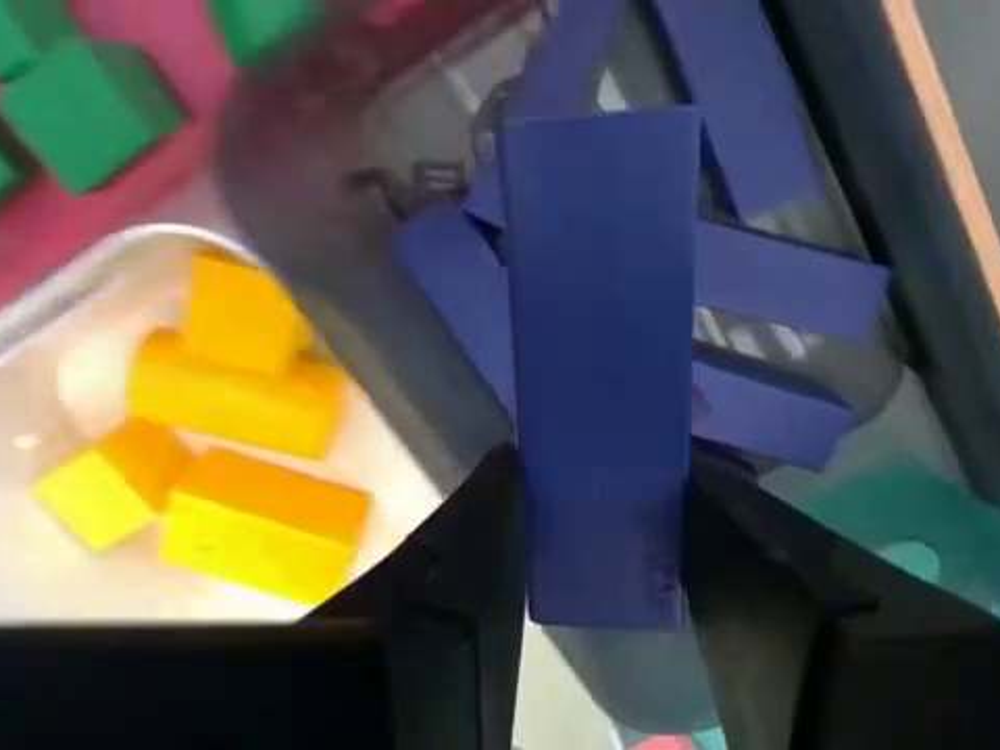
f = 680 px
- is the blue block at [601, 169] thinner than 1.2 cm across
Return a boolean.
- False
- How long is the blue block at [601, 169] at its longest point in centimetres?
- 7.2 cm
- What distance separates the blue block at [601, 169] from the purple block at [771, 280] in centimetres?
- 13.5 cm
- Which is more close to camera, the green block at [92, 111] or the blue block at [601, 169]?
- The blue block
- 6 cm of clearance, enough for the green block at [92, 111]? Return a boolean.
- True
